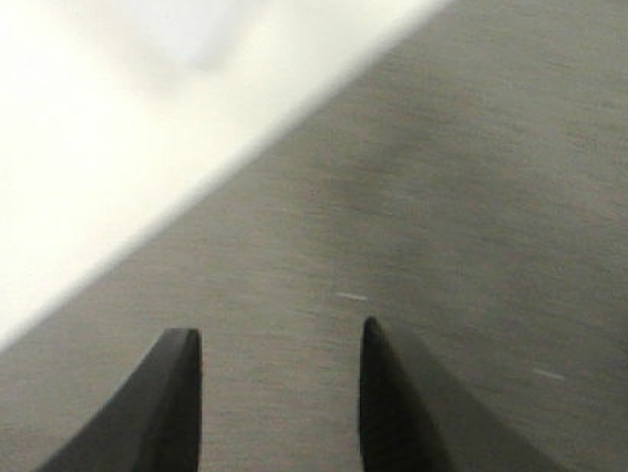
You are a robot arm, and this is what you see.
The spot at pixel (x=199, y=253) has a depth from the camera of 0.558 m.
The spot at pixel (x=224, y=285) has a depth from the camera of 0.535 m.
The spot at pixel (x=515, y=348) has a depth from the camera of 0.425 m.
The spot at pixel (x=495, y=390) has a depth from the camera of 0.422 m.
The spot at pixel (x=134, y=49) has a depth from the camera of 0.467 m.
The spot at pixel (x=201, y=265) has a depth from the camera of 0.552 m.
